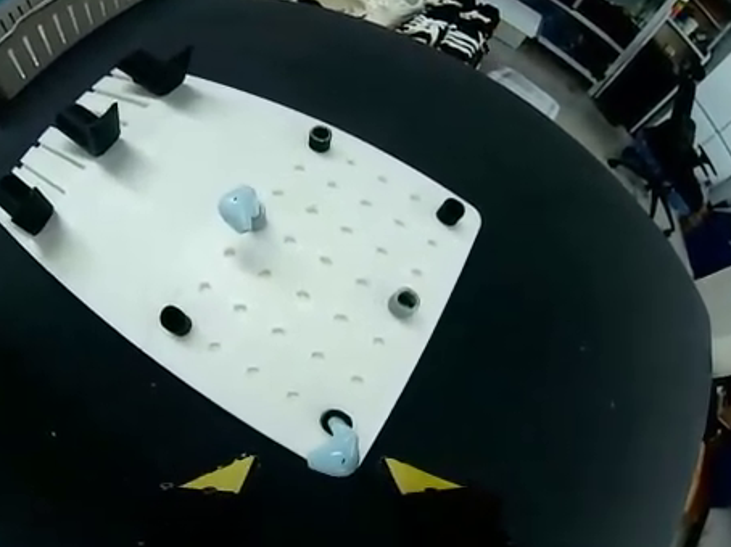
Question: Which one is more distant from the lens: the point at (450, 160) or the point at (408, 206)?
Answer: The point at (450, 160).

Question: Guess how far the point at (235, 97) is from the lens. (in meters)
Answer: 0.187 m.

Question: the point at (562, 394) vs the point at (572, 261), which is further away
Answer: The point at (572, 261).

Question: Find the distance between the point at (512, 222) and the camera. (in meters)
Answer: 0.207 m.

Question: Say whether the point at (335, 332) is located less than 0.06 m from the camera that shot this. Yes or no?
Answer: No.

